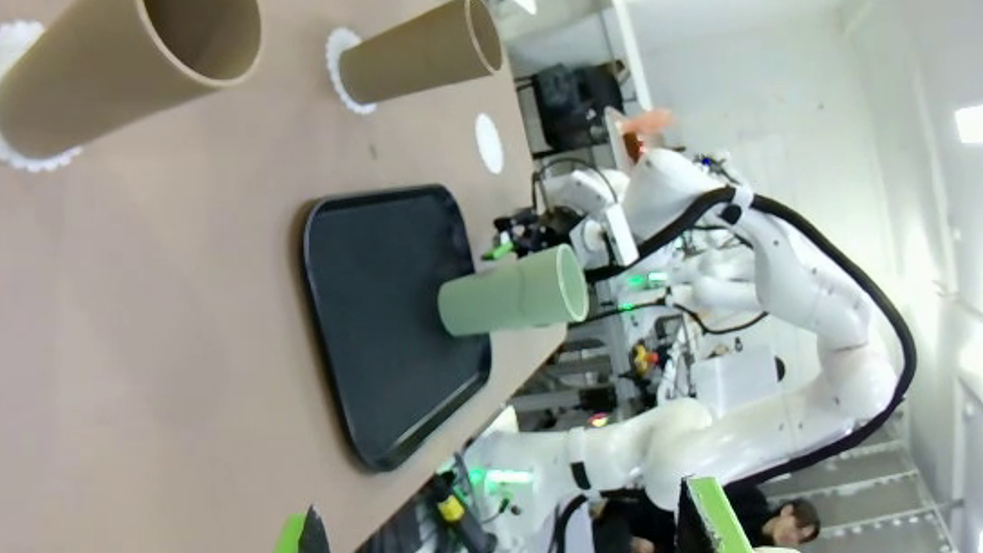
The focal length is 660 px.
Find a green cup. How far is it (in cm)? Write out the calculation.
Location: (535, 290)
Edge pixels: (437, 301), (584, 281)
Size in the image = √((584 - 437)² + (301 - 281)²) = 148 px
True size ≈ 17.6 cm
Depth = focal length · true size / size in the image = 660 · 17.6 / 148 = 78.5 cm
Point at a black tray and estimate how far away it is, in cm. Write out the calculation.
Location: (380, 252)
Edge pixels: (374, 193), (423, 440)
Size in the image = √((423 - 374)² + (440 - 193)²) = 252 px
True size ≈ 26.0 cm
Depth = focal length · true size / size in the image = 660 · 26.0 / 252 = 68.1 cm
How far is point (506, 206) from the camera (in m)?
1.05
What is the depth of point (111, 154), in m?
0.39
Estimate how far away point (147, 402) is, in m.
0.38
